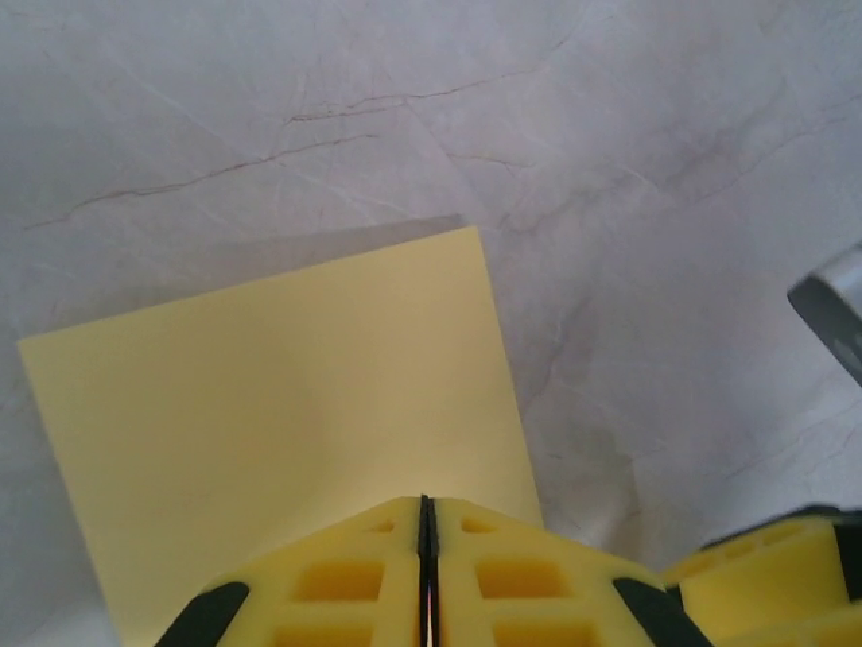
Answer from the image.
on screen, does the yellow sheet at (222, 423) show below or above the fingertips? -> Above.
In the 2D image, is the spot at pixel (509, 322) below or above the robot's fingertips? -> Above.
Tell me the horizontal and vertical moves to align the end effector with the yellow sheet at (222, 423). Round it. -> 4 cm left, then 1 cm up.
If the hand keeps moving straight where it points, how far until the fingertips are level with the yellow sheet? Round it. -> 2 cm.
